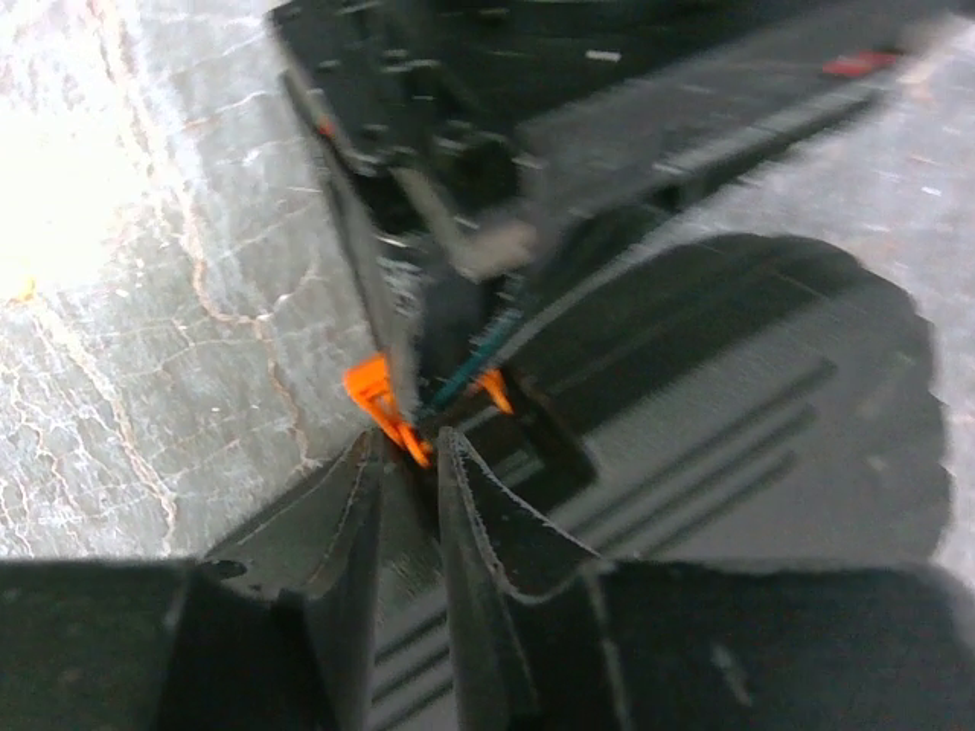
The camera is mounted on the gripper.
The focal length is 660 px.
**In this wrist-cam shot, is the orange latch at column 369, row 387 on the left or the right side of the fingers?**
Left.

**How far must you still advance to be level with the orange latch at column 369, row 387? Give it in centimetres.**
3.7 centimeters.

